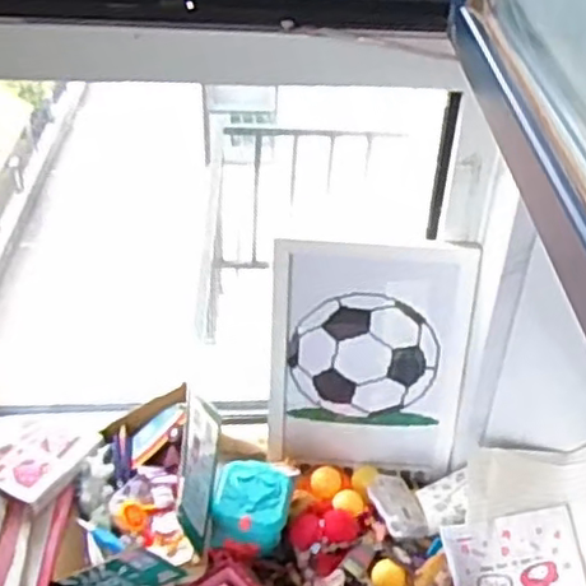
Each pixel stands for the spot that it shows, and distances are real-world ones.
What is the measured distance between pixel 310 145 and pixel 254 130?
0.581ft

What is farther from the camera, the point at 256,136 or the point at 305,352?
the point at 256,136

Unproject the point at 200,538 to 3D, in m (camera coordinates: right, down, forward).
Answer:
(-0.094, 0.254, 0.855)

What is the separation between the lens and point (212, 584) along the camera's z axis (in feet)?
2.847

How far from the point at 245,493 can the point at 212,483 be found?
0.040m

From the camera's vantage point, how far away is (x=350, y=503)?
956mm

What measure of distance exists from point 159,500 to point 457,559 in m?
0.340

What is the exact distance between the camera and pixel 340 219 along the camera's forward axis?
7.843 ft

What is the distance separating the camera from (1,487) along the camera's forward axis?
0.888 m

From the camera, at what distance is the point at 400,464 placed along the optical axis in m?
1.024

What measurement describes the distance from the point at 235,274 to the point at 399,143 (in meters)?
0.640

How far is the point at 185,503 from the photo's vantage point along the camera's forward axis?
33.73 inches

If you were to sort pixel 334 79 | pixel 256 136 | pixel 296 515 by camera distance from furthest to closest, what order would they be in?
pixel 256 136
pixel 296 515
pixel 334 79

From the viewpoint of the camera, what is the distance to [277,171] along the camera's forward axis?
2377 mm

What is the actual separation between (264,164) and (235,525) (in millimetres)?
1619

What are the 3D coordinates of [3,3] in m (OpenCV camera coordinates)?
(-0.264, -0.266, 0.756)

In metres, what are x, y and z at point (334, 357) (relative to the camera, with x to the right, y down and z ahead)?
(0.051, 0.076, 0.964)

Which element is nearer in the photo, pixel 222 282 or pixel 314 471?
pixel 314 471

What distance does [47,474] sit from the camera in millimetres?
929

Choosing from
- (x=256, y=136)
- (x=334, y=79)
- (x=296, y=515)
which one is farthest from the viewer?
(x=256, y=136)

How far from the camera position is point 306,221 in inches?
93.92

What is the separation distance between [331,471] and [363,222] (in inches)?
57.96

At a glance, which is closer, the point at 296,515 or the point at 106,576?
the point at 106,576
